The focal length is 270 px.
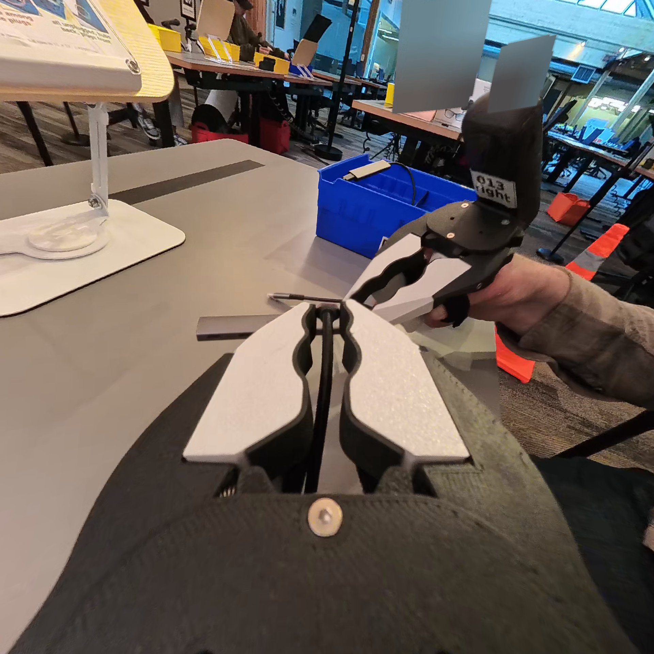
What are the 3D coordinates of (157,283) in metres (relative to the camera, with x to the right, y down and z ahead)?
(-0.194, -0.049, 0.315)

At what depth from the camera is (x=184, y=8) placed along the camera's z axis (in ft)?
8.381

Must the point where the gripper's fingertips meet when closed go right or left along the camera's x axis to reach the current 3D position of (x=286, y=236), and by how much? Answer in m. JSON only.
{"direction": "left", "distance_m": 0.067}

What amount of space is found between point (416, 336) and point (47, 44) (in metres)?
0.438

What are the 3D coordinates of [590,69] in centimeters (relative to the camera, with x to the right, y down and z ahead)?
(467.4, -457.7, 487.3)

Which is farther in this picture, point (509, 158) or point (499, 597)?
point (509, 158)

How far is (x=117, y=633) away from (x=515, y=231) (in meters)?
0.274

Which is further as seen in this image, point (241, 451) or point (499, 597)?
point (241, 451)

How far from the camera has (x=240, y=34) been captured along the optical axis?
2.362 m

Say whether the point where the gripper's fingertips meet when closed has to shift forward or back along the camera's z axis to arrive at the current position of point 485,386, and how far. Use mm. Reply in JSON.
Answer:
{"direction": "forward", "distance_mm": 162}

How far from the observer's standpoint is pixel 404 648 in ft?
0.119

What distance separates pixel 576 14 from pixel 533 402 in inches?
292.49

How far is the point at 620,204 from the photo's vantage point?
14.673ft

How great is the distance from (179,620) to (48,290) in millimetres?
356

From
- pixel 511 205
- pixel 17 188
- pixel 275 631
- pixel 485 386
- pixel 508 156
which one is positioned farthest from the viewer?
pixel 17 188

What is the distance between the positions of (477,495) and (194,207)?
1.749 feet

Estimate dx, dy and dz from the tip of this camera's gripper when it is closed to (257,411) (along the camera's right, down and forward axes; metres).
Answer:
(-0.019, 0.033, -0.070)

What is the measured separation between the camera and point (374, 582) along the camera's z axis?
4.2cm

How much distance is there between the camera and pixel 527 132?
0.165 m

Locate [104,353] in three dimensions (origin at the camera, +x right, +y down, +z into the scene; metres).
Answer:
(-0.196, 0.024, 0.241)

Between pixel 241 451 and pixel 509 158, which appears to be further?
pixel 509 158

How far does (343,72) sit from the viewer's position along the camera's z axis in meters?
3.085

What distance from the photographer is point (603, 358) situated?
0.283m

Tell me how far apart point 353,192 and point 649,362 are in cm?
38.2

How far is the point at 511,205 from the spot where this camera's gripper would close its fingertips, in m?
0.185

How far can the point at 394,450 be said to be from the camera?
64mm

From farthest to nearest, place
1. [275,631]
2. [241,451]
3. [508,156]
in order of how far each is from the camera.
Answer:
[508,156] → [241,451] → [275,631]
